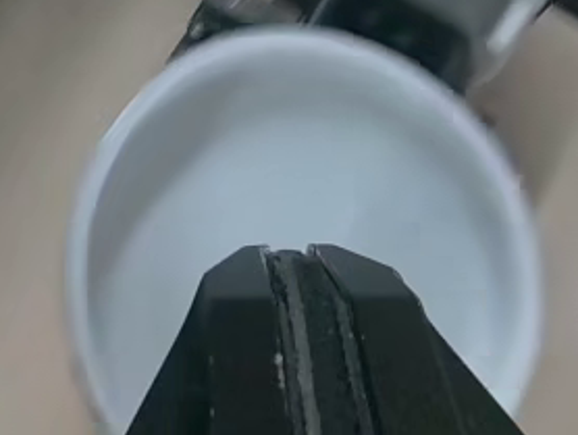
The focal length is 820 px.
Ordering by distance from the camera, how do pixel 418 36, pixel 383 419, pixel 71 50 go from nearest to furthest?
pixel 383 419, pixel 418 36, pixel 71 50

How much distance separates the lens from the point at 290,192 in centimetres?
11.6

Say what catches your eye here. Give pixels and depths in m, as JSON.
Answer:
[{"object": "held tube", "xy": [308, 388], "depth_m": 0.066}]

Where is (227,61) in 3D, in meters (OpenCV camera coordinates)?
(-0.008, -0.021, 0.108)

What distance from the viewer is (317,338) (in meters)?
0.071

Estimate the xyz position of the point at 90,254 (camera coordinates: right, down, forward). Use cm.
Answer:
(-2.5, 0.5, 10.3)

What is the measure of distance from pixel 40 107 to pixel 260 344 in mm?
195

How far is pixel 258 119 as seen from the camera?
114 millimetres

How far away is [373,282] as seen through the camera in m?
0.077

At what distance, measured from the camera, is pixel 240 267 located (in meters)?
0.081

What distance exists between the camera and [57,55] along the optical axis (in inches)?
9.75

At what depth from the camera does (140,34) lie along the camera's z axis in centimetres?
25.5

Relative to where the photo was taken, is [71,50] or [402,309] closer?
[402,309]

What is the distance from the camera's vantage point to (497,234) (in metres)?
0.118

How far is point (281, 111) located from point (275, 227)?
0.017 metres

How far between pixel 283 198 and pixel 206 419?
2.20 inches

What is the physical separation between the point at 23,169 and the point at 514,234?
165 mm

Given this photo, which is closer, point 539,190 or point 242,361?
point 242,361
